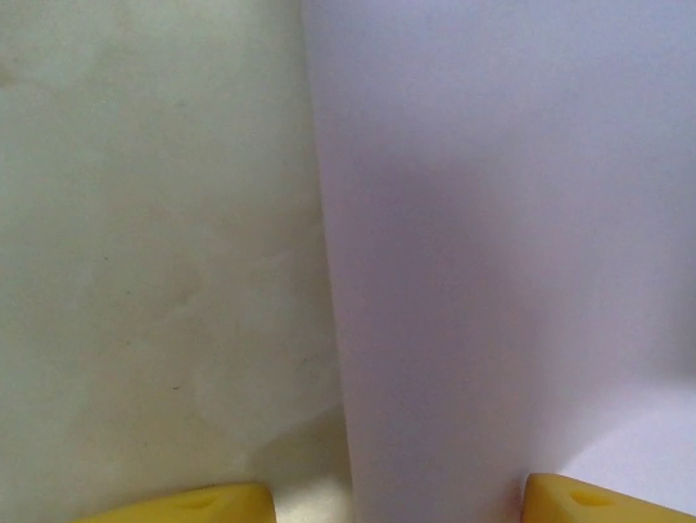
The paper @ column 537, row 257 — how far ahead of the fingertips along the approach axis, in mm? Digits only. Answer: 11
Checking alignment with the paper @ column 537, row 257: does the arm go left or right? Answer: right
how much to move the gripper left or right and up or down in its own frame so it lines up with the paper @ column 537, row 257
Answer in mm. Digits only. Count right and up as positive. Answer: (24, 43)
